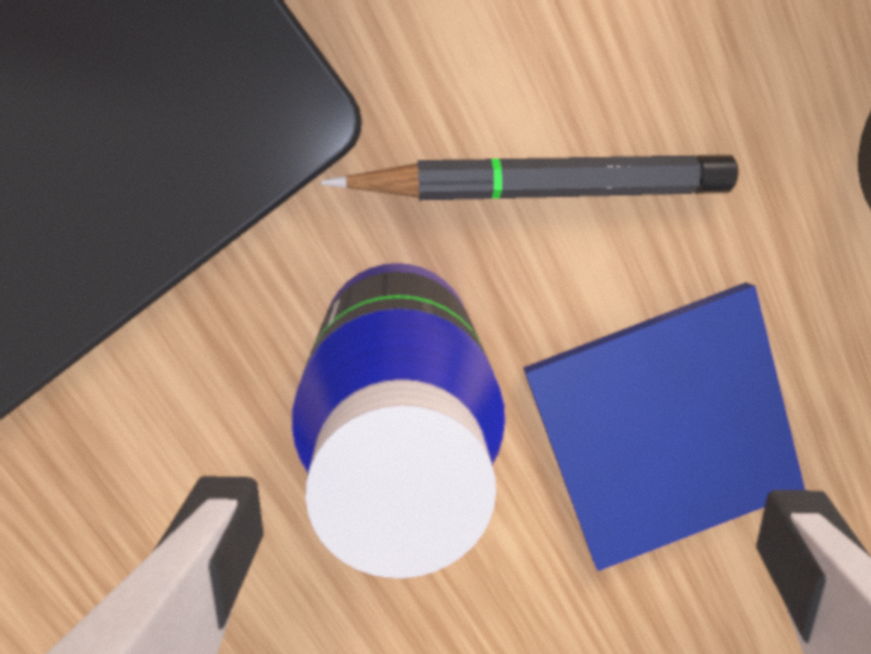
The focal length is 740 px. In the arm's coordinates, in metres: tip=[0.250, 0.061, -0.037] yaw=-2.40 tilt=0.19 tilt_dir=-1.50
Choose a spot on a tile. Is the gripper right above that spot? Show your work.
Tile: pixel (668, 425)
Going straight down, the gripper lands at: (490, 446)
Offset right in the picture: about 0.066 m
Offset up in the picture: about -0.026 m (as if seen from straight overhead; perspective puts the point's pixel above the landing spot)
Picture right, in the arm's axes = (cos(yaw), sin(yaw)) = (cos(-2.40), sin(-2.40)) = (-0.737, -0.675)
Picture up, in the arm's axes = (-sin(yaw), cos(yaw)) = (0.675, -0.737)
Move = offset right * picture right + offset up * picture up = 0.066 * (-0.737, -0.675) + (-0.026) * (0.675, -0.737) = (-0.066, -0.025) m
Goal = tip + move = (0.250, 0.061) + (-0.066, -0.025) = (0.184, 0.036) m
Distance to move = sqrt((-0.066)^2 + (-0.025)^2) = 0.071 m
Lined up (within 0.02 m)? 0.071 >= 0.02, so no
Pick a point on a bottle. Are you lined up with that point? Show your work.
Bottle: pixel (398, 424)
Going straight down, the gripper lands at: (490, 446)
Offset right in the picture: about -0.017 m
Offset up in the picture: about 0.013 m
Picture right, in the arm's axes = (cos(yaw), sin(yaw)) = (cos(-2.40), sin(-2.40)) = (-0.737, -0.675)
Picture up, in the arm's axes = (-sin(yaw), cos(yaw)) = (0.675, -0.737)
Move = offset right * picture right + offset up * picture up = -0.017 * (-0.737, -0.675) + 0.013 * (0.675, -0.737) = (0.021, 0.002) m
Goal = tip + move = (0.250, 0.061) + (0.021, 0.002) = (0.271, 0.063) m
Distance to move = sqrt(0.021^2 + 0.002^2) = 0.021 m
Lined up (within 0.02 m)? 0.021 >= 0.02, so no
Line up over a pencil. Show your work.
Pencil: pixel (550, 177)
Going straight down, the gripper lands at: (490, 446)
Offset right in the picture: about 0.024 m
Offset up in the picture: about 0.047 m
Picture right, in the arm's axes = (cos(yaw), sin(yaw)) = (cos(-2.40), sin(-2.40)) = (-0.737, -0.675)
Picture up, in the arm's axes = (-sin(yaw), cos(yaw)) = (0.675, -0.737)
Move = offset right * picture right + offset up * picture up = 0.024 * (-0.737, -0.675) + 0.047 * (0.675, -0.737) = (0.014, -0.051) m
Goal = tip + move = (0.250, 0.061) + (0.014, -0.051) = (0.264, 0.010) m
Distance to move = sqrt(0.014^2 + (-0.051)^2) = 0.053 m
Lined up to begin with (within 0.02 m)? 0.053 >= 0.02, so no
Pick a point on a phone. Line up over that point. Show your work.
Phone: pixel (143, 157)
Going straight down, the gripper lands at: (490, 446)
Offset right in the picture: about -0.079 m
Offset up in the picture: about 0.050 m
Picture right, in the arm's axes = (cos(yaw), sin(yaw)) = (cos(-2.40), sin(-2.40)) = (-0.737, -0.675)
Picture up, in the arm's axes = (-sin(yaw), cos(yaw)) = (0.675, -0.737)
Move = offset right * picture right + offset up * picture up = -0.079 * (-0.737, -0.675) + 0.050 * (0.675, -0.737) = (0.092, 0.016) m
Goal = tip + move = (0.250, 0.061) + (0.092, 0.016) = (0.342, 0.077) m
Distance to move = sqrt(0.092^2 + 0.016^2) = 0.093 m
Lined up to begin with (within 0.02 m)? 0.093 >= 0.02, so no
